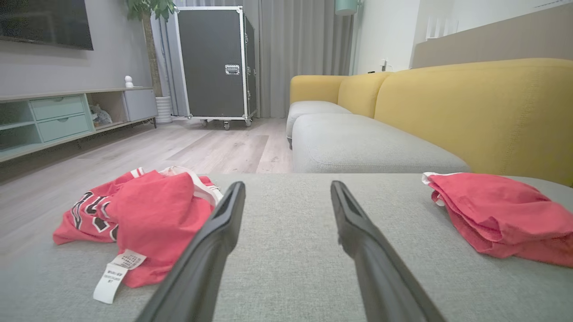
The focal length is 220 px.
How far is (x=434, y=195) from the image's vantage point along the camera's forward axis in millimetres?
351

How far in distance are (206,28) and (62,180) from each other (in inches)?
76.52

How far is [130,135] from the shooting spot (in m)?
2.354

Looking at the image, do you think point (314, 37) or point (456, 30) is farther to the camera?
point (314, 37)

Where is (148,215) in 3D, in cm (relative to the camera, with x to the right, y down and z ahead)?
(-14.6, 4.7, 22.7)

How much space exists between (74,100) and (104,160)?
535mm

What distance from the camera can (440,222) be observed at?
12.42 inches

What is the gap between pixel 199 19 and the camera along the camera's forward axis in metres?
2.258

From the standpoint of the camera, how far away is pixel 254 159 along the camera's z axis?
1.732 meters

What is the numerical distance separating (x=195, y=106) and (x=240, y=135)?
2.260 feet

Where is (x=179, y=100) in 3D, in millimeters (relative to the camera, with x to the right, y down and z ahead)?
(-1753, -1147, 3525)

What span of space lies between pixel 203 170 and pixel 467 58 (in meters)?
1.745

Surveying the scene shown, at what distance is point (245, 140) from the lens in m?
2.282

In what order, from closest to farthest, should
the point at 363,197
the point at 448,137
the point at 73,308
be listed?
1. the point at 73,308
2. the point at 363,197
3. the point at 448,137

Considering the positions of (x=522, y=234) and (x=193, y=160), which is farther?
(x=193, y=160)

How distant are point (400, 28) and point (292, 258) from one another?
2.364 metres

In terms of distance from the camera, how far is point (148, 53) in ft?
9.210

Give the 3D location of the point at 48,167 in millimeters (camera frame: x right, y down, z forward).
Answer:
(-1733, -28, 1500)

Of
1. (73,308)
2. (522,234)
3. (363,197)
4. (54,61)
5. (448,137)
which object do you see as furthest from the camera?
(54,61)

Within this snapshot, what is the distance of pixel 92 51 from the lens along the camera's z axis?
214.0 cm

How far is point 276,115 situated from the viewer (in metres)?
3.752

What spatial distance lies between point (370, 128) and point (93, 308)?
1.127 meters

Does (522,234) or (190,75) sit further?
(190,75)
